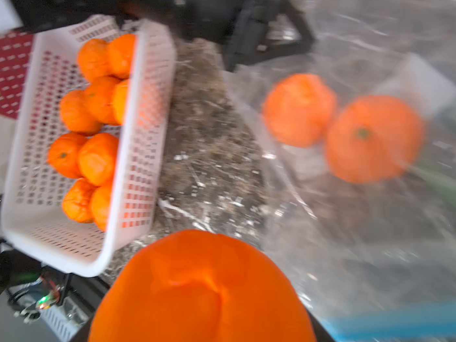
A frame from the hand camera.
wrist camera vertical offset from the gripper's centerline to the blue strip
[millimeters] Down by 87 mm
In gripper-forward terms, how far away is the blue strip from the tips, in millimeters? 55 mm
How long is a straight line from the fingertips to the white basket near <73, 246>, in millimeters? 261 mm
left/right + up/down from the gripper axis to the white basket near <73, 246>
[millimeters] Left by 173 mm, then down by 113 mm
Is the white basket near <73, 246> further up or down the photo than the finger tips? Up
